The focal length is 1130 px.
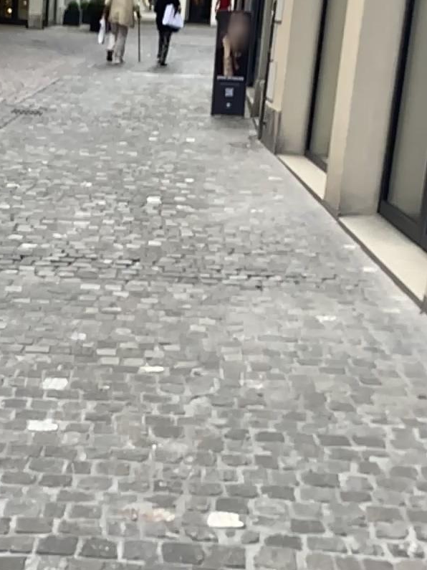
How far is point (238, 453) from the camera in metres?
3.46

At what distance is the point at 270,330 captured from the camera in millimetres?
4617

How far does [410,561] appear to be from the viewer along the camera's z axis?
289cm

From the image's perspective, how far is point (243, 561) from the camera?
9.24 feet

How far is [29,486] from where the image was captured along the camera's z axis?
313cm

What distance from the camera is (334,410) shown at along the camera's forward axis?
387cm

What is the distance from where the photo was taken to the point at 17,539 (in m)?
2.83

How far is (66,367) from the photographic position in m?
4.05
